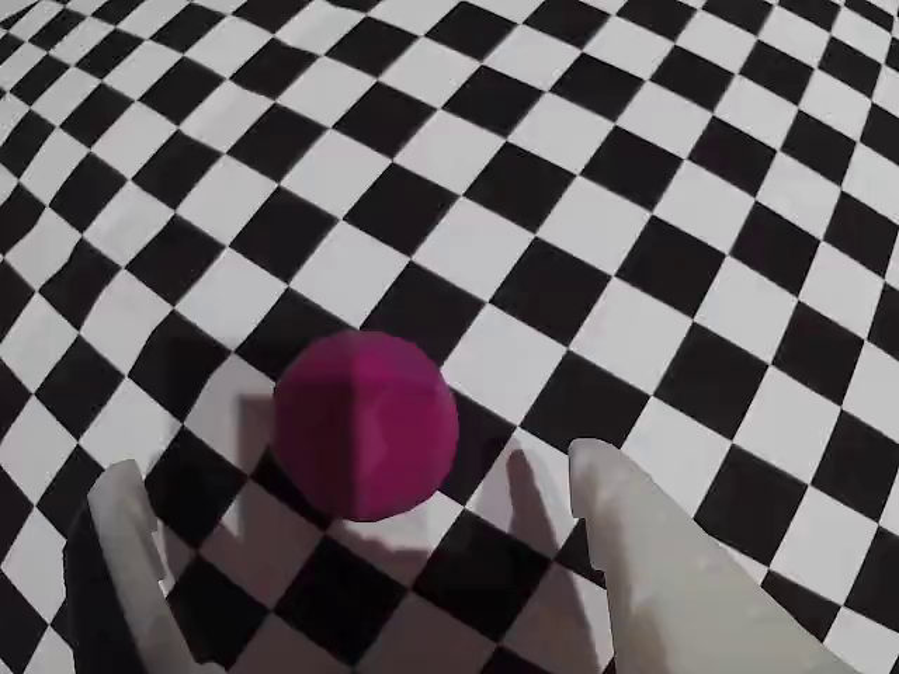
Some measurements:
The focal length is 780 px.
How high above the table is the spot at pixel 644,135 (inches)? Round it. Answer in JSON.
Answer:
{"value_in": 0}
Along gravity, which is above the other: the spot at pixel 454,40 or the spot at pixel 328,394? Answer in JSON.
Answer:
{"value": "spot at pixel 328,394"}
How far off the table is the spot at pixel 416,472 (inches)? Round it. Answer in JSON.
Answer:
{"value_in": 1}
